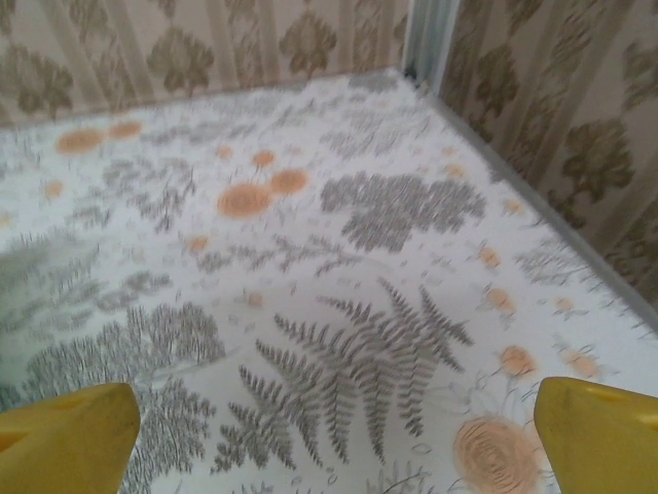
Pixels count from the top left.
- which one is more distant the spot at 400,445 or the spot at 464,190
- The more distant is the spot at 464,190.
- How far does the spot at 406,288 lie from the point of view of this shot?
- Around 26.4 centimeters.
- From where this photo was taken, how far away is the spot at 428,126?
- It's roughly 39.3 centimeters from the lens.
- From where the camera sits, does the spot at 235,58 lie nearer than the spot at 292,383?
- no
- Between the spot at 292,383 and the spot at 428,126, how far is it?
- The distance is about 28.3 centimeters.
